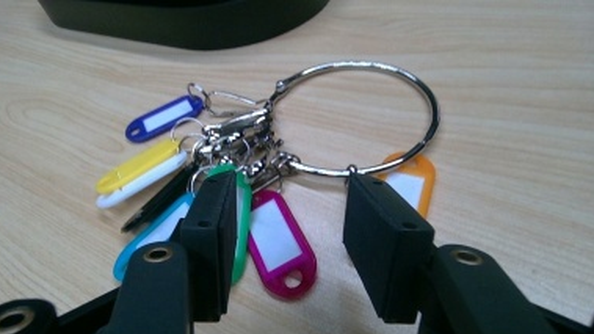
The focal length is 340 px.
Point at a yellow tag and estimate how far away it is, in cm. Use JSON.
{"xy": [138, 165], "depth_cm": 16.7}
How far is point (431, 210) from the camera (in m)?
0.134
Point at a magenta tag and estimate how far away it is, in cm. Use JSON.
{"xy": [279, 248], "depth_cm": 13.1}
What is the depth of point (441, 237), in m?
0.127
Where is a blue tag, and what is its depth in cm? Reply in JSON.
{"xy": [155, 123], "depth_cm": 19.2}
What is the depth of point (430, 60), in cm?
18.9
